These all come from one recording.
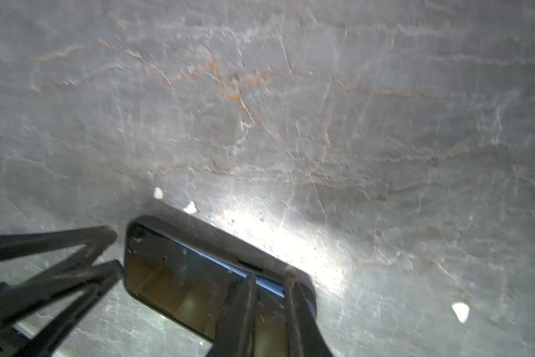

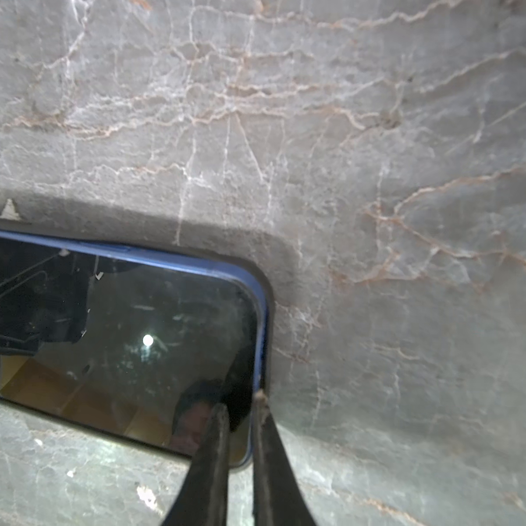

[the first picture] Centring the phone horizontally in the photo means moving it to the right.
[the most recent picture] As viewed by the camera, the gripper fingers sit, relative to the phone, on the right.
